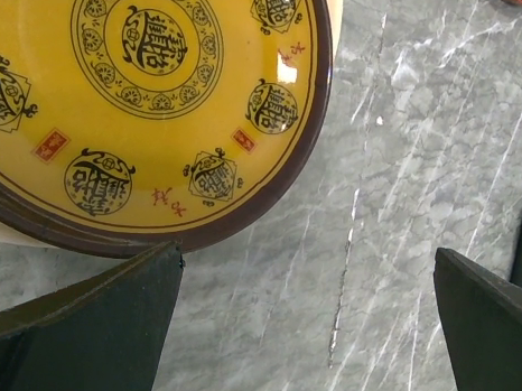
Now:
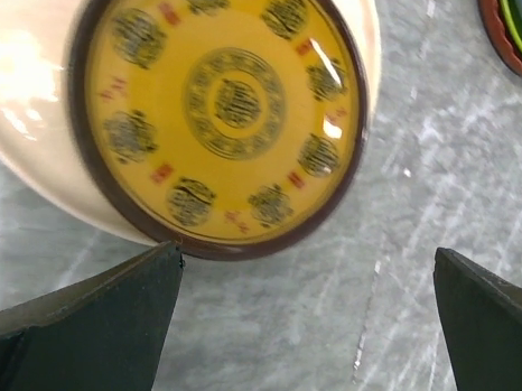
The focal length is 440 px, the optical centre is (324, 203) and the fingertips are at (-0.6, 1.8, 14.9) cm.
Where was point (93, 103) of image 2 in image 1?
out of view
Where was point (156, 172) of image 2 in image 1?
[41, 144]
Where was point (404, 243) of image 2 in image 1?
[380, 204]
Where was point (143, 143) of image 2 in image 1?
[14, 104]
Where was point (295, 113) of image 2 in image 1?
[235, 52]
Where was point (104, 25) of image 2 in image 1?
out of view
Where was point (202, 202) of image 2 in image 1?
[116, 180]
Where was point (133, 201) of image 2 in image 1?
[9, 188]
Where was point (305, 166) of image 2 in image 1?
[254, 121]
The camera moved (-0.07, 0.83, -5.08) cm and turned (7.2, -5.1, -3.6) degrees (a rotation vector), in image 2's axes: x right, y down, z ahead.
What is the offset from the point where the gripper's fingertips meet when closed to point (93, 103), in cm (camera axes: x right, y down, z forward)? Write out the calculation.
In image 1: out of view, so can't triangulate
Depth ≈ 17.8 cm
Right of the camera = (x − centre x) × depth / focal length = (93 − 324) × 17.8 / 440 = -9.3 cm
Down from the camera = (y − centre y) × depth / focal length = (103 − 203) × 17.8 / 440 = -4.0 cm
Offset = (right, down, depth) − fingertips = (-9.3, -4.0, 17.8) − (-0.6, 1.8, 14.9) = (-8.7, -5.8, 2.9) cm
Is that point where the fingertips would close? no
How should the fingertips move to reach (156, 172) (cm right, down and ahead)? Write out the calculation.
In image 1: (41, 144)
Lens distortion: small
Corrected for the turn = (41, 144) rotated by (-7.2, 5.1, 3.6) degrees = (98, 186)
Parallax in x = 98 − 156 = -58 px
Pixels from centre = 98 − 324 = -226 px
Depth = (focal length × move right − pixels from centre × move ahead) / parallax = (440 × (-0.07) − (-226) × (-5.08)) / (-58) = (-30.8 − 1148.08) / (-58) = -1178.88 / (-58) = 20.3 cm
Right of the camera = (x − centre x) × depth / focal length = (156 − 324) × 20.3 / 440 = -7.8 cm
Down from the camera = (y − centre y) × depth / focal length = (172 − 203) × 20.3 / 440 = -1.4 cm
Offset = (right, down, depth) − fingertips = (-7.8, -1.4, 20.3) − (-0.6, 1.8, 14.9) = (-7.2, -3.2, 5.4) cm
Is that point where the fingertips would close? no
